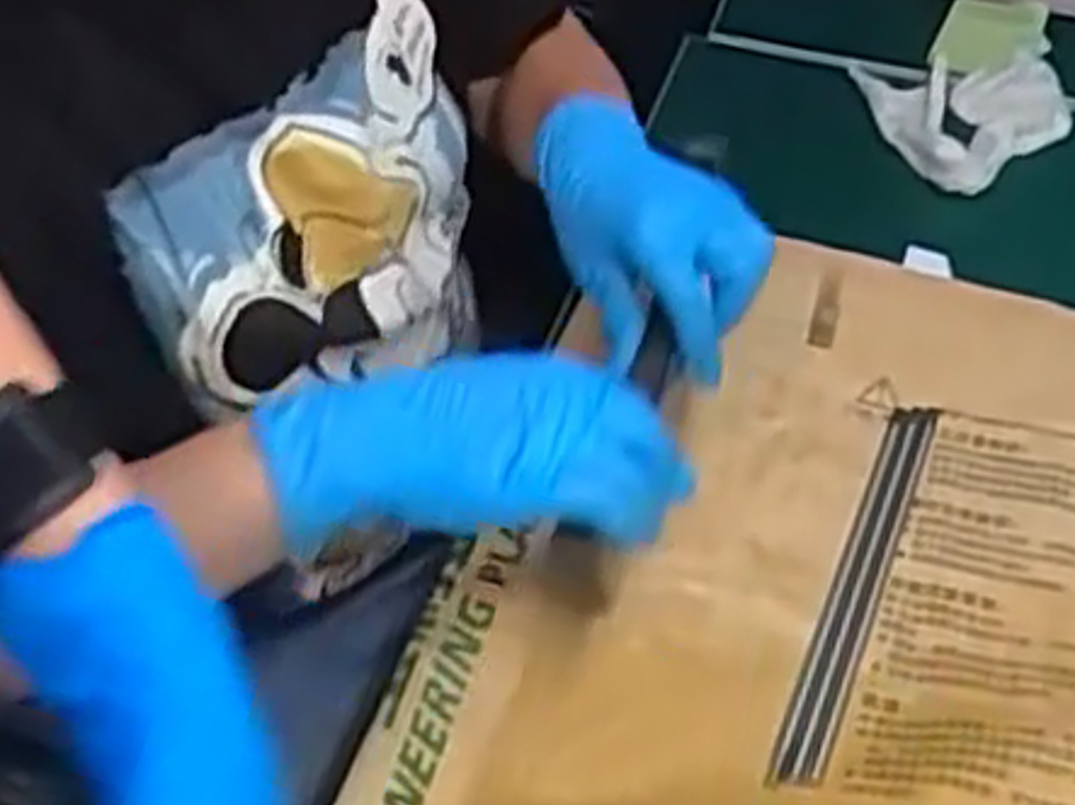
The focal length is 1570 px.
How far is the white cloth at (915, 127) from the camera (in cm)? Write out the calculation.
Endpoints: (877, 129), (1072, 114)
Physical size ~ 12.8 cm
Size in pixels = sqrt((1072 - 877)**2 + (129 - 114)**2) = 196 px
Depth = focal length * physical size / size in pixels = 1570 * 12.8 / 196 = 102.5 cm
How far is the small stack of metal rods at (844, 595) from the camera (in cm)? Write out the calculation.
Endpoints: (916, 408), (789, 784)
Physical size ~ 19.0 cm
Size in pixels = sqrt((916 - 789)**2 + (784 - 408)**2) = 397 px
Depth = focal length * physical size / size in pixels = 1570 * 19.0 / 397 = 75.1 cm
